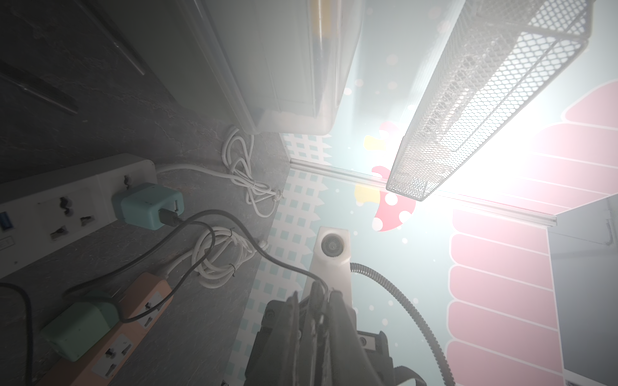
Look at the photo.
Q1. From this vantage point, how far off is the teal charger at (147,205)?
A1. approximately 200 mm

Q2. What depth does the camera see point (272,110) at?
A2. approximately 257 mm

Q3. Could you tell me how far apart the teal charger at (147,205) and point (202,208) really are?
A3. approximately 194 mm

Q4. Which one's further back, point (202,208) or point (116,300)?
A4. point (202,208)

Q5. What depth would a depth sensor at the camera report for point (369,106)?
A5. approximately 541 mm

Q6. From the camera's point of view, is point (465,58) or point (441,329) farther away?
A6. point (441,329)

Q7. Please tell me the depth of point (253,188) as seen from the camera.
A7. approximately 512 mm

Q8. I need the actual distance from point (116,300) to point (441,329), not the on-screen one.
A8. approximately 805 mm

